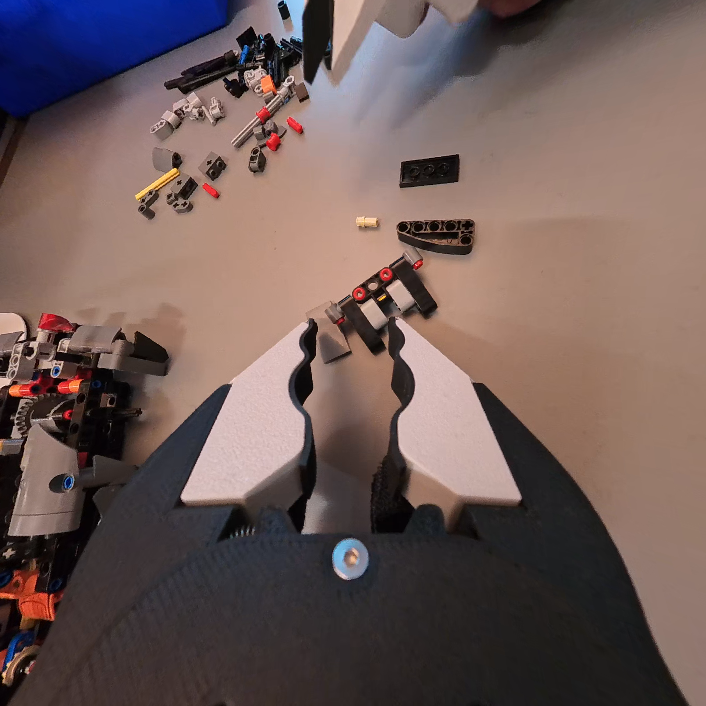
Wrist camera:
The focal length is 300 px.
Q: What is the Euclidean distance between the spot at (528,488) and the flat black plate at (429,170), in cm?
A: 17.0 cm
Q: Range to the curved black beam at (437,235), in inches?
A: 6.1 in
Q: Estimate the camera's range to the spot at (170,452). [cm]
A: 7.1 cm
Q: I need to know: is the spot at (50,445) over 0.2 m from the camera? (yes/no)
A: no
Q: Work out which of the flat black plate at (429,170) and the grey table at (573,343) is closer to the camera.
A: the grey table
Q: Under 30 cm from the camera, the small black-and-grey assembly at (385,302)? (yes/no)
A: yes
